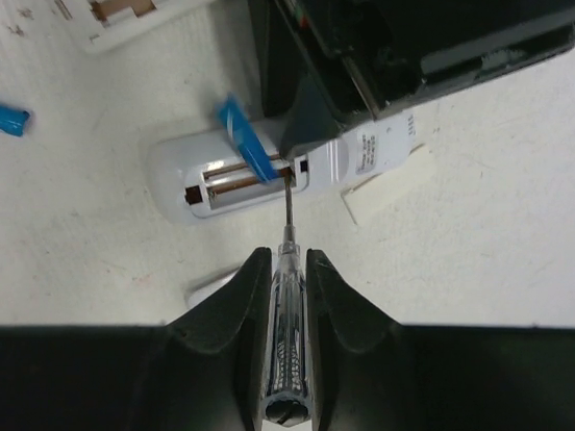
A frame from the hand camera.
The depth of the spot at (x=433, y=158) is 10 in.
The z-distance from the camera to the spot at (x=88, y=121) is 7 in.
Relative to the camera, the spot at (x=509, y=192) sits at a depth of 12 in.
The depth of the spot at (x=234, y=117) is 7 in.
The spot at (x=294, y=126) lies at roughly 6 in from the camera.
